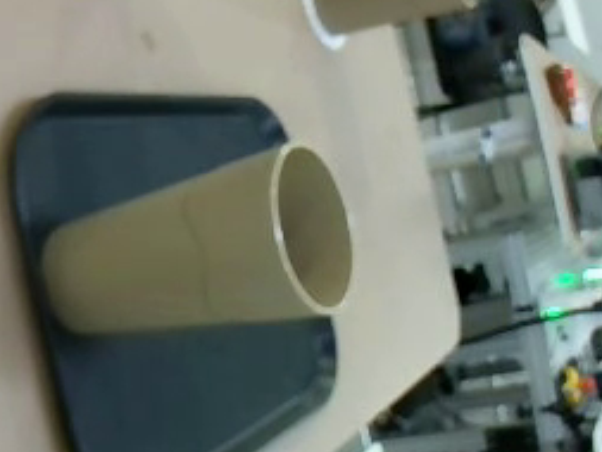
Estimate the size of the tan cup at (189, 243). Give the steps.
Real span ≈ 16.9 cm
Edge pixels: (41, 260), (348, 225)
Span in the image = √((348 - 41)² + (260 - 225)²) = 309 px
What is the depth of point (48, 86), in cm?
50.6
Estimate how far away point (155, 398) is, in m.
0.536
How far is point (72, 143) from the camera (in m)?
0.516
